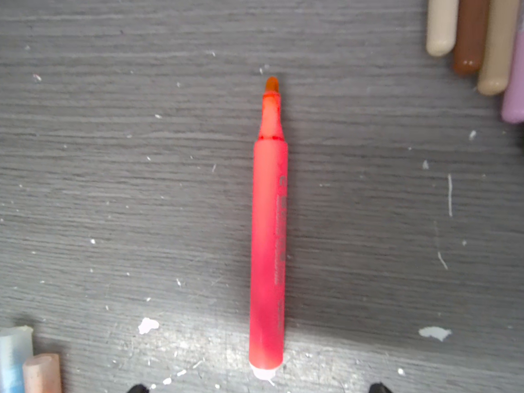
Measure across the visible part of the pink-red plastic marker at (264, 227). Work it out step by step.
Real span ≈ 1.4 cm
Edges: (252, 227), (285, 228)
Span in pixels = √((285 - 252)² + (228 - 227)²) = 33 px
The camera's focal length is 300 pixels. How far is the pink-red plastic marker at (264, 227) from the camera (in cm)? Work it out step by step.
Depth = focal length · real span / span in pixels = 300 · 1.4 / 33 = 12.7 cm
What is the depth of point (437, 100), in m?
0.13
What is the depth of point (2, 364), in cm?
15.7
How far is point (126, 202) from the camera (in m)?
0.15
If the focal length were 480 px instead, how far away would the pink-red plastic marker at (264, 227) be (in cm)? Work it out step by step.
Depth = focal length · real span / span in pixels = 480 · 1.4 / 33 = 20.4 cm
